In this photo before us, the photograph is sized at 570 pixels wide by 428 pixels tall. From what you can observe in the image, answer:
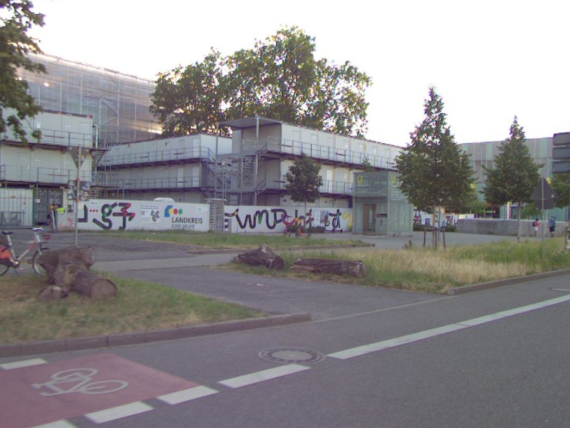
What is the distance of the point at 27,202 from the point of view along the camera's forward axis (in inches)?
1381

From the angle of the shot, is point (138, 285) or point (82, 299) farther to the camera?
point (138, 285)

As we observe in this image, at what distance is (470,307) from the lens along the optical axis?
10058 millimetres

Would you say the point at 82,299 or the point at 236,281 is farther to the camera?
the point at 236,281

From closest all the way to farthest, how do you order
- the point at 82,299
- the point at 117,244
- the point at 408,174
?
the point at 82,299 → the point at 117,244 → the point at 408,174

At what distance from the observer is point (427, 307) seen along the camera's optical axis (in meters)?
9.90

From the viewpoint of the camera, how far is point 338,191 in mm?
49953

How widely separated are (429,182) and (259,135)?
87.4 ft

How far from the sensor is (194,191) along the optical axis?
54.6m

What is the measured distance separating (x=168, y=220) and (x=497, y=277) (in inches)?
1009

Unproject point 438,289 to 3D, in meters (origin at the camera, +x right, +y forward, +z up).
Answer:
(3.27, 12.29, -1.59)

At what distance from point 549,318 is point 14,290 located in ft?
29.4

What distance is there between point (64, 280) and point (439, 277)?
8642 millimetres

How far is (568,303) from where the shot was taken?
10851mm

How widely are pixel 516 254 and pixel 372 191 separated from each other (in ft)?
66.1

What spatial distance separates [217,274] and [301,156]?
33.8m

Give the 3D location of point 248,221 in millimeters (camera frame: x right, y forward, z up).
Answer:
(-2825, 41506, -562)

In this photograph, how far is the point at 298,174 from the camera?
4317 cm

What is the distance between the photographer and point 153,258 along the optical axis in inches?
637

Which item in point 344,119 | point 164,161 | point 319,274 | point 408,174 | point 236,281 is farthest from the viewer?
point 344,119

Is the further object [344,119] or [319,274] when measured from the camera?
[344,119]

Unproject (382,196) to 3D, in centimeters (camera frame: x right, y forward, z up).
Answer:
(643, 3767, 112)

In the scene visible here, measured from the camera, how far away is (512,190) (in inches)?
1124
